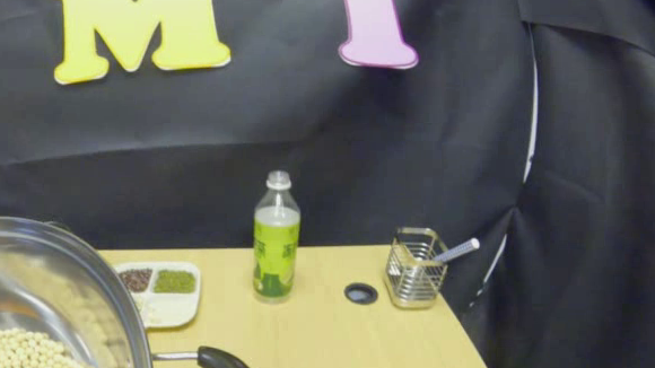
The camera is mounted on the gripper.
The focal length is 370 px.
How far from the camera would you say the spot at column 202, row 285 is?
Roughly 53 cm.
Next, the distance between the small black disc near column 360, row 292 and the bottle near column 276, row 238.
About 19 cm, straight-line.
The small black disc near column 360, row 292 and the bottle near column 276, row 238: which one is nearer to the camera?
The bottle is the nearer one.
Is it the spot at column 215, row 228 or the spot at column 256, row 252 that's farther from the camera?
The spot at column 215, row 228 is further.
So how far away from us is the spot at column 53, row 113 in this picture?
57 cm from the camera.
which of the spot at column 417, row 17 and the spot at column 479, row 286 does the camera see from farther away
I'd go with the spot at column 479, row 286.
Looking at this photo, what's the depth of the spot at column 22, row 290?
The depth is 15 cm.
